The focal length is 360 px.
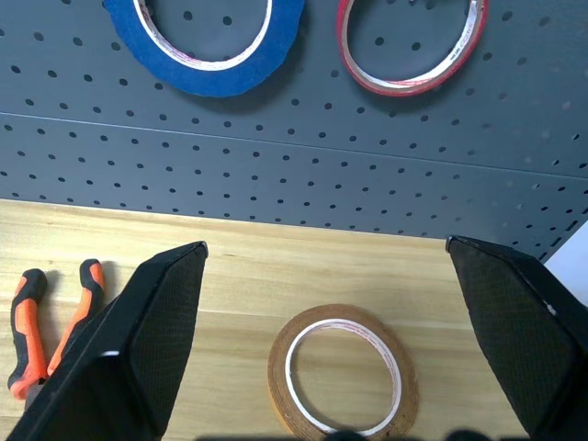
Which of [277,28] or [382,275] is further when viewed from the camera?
[382,275]

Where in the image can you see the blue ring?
[207, 40]

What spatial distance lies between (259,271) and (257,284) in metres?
0.013

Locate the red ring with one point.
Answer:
(412, 46)

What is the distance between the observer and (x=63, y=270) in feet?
0.941

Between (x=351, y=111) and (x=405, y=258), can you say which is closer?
(x=351, y=111)

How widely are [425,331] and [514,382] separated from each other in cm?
22.8

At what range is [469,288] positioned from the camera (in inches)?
3.72

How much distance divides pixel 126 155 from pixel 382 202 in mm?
223

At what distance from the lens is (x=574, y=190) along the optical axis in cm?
31.8

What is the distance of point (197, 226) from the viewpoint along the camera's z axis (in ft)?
1.105

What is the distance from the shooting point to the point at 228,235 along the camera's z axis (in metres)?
0.333

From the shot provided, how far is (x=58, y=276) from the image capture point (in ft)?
0.928

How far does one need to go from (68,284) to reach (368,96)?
266 mm

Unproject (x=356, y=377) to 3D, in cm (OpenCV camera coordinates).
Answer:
(4.7, 10.8, 25.3)

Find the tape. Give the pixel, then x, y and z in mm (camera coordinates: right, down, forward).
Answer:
(342, 373), at (37, 106, 254)

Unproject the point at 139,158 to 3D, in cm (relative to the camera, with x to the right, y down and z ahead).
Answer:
(-12.3, -5.2, 29.6)

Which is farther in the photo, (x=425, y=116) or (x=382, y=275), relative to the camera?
(x=382, y=275)

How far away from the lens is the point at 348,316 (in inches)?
11.17

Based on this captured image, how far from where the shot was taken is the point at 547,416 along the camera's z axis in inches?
2.60
